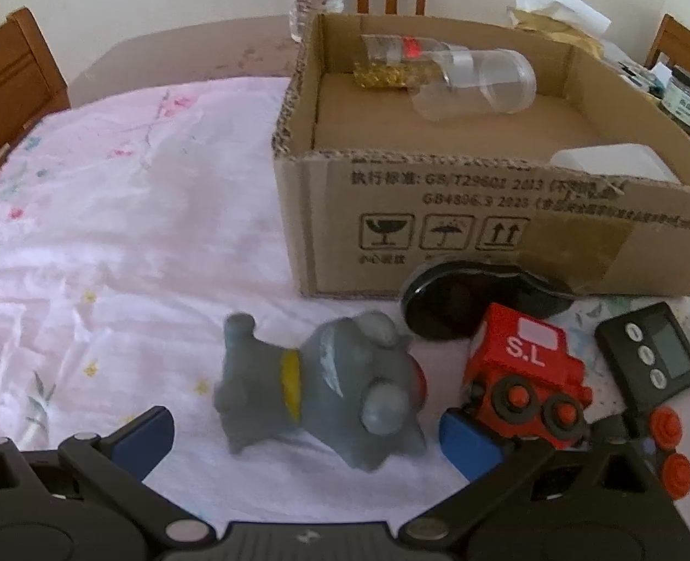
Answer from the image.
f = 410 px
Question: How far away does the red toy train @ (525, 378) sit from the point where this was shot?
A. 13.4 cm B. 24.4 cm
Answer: A

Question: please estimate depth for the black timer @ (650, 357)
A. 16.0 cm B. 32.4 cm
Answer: A

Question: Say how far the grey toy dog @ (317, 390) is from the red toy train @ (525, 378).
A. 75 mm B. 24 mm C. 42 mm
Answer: A

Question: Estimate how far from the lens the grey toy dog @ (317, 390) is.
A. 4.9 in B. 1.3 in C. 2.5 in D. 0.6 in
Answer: A

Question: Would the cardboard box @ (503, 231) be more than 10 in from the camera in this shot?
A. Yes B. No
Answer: B

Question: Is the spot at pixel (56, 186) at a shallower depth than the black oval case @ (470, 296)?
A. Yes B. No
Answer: B

